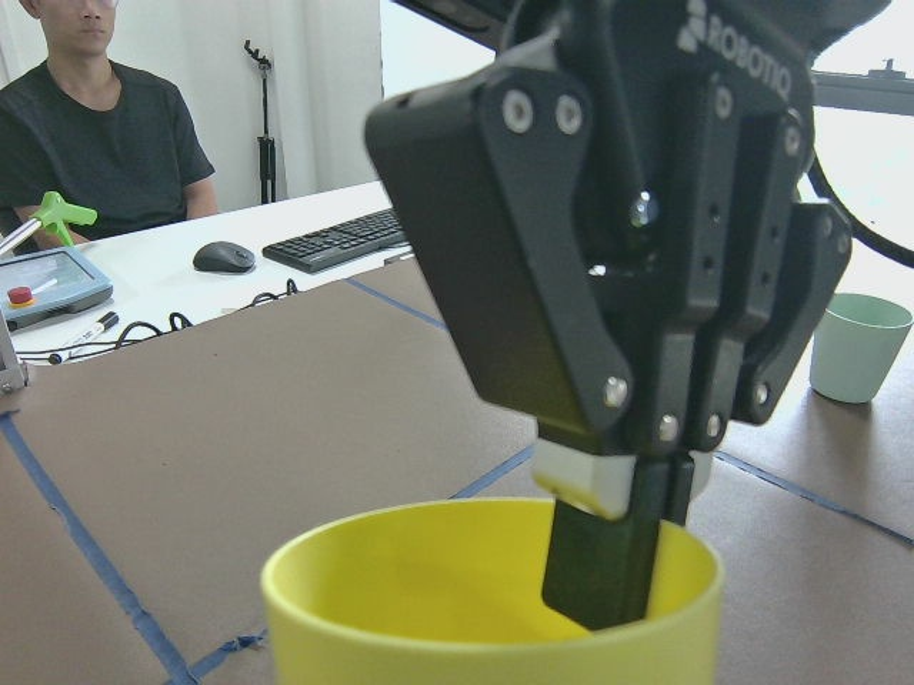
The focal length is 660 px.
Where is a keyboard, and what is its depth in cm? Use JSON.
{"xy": [347, 241], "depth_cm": 121.5}
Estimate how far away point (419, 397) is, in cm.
60.5
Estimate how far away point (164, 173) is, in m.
1.590
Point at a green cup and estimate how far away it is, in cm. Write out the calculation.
Position in the image: (861, 331)
Opposite edges: (829, 396), (878, 298)
Size in the image = √((878 - 829)² + (396 - 298)²) = 110 px
Real size ≈ 10.2 cm
Depth = focal length × real size / size in the image = 660 × 10.2 / 110 = 61.2 cm
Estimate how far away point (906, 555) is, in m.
0.437
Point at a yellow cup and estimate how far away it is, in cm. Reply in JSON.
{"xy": [417, 592], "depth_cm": 15.7}
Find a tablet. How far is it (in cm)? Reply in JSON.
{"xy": [64, 284], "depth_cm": 100.2}
